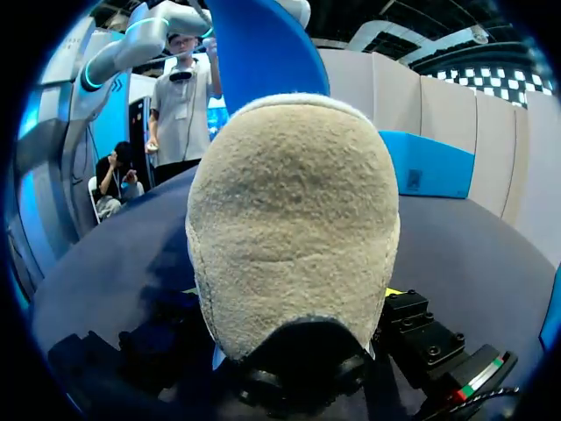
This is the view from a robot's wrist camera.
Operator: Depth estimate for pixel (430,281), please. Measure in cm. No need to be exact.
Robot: 13 centimetres
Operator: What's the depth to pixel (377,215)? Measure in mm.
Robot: 57 millimetres
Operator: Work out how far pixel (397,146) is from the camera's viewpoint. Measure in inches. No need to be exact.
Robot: 14 inches
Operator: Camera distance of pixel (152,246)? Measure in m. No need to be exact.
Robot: 0.18 metres
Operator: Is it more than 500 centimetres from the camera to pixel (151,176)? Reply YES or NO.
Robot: NO
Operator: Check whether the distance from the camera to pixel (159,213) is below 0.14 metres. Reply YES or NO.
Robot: NO
